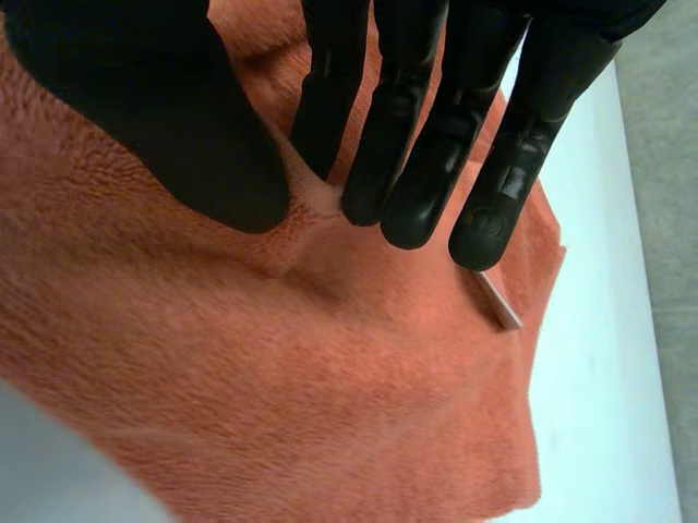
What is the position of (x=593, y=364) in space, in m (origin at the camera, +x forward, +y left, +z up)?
(0.400, -0.233, -0.100)

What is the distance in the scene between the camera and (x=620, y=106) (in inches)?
28.37

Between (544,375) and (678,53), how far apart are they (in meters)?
0.681

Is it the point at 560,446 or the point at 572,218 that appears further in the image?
the point at 572,218

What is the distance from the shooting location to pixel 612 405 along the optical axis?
413mm

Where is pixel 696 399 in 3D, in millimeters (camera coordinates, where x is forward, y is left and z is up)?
(532, -439, -177)

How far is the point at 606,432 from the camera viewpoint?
0.388 m

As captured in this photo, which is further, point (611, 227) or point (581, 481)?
point (611, 227)

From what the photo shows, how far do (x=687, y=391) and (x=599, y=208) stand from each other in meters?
0.264

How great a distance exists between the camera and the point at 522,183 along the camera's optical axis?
0.116 m

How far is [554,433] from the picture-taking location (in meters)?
0.318

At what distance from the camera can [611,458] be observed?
15.14 inches

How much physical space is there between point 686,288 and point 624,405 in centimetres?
25.1

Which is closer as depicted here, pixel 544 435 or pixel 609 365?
pixel 544 435

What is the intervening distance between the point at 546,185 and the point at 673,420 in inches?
14.89

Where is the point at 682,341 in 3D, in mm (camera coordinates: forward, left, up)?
(561, -445, -111)

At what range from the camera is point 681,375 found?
550mm

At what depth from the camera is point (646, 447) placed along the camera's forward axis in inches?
18.17

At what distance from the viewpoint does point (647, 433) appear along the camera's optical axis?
474 millimetres

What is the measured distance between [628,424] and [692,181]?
394mm

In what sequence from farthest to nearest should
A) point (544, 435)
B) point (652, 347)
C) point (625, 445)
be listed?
point (652, 347) → point (625, 445) → point (544, 435)

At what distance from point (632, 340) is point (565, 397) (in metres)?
0.224

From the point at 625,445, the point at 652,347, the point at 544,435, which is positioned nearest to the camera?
the point at 544,435
